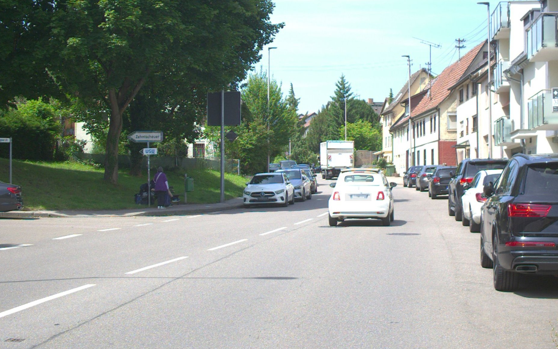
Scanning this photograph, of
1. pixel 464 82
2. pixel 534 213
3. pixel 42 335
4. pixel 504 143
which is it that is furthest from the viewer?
pixel 464 82

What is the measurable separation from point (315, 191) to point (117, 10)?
50.9 feet

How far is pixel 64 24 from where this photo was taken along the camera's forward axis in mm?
35799

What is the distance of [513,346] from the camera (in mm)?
8883

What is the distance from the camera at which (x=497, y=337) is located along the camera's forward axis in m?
9.34

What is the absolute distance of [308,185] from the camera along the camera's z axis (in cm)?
4750

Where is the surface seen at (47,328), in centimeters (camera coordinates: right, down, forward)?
(-219, 145, 974)

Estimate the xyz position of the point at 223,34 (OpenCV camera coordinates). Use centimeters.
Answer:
(-213, -539, 3972)

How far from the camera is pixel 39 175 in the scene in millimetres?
40521

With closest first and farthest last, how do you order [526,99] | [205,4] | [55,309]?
1. [55,309]
2. [205,4]
3. [526,99]

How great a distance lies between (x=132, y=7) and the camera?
3592 cm

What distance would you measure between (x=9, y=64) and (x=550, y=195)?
97.1 ft

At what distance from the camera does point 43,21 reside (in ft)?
123

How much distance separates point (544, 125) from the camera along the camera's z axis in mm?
39492

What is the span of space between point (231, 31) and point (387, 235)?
725 inches

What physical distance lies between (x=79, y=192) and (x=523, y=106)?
874 inches

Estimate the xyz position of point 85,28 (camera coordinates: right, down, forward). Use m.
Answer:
(-6.91, -5.15, 36.60)

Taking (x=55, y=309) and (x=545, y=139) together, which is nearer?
(x=55, y=309)

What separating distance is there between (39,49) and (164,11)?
26.4 ft

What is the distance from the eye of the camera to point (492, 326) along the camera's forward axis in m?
9.88

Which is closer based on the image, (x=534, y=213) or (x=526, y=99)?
(x=534, y=213)

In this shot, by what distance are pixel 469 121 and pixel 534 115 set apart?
87.2 ft
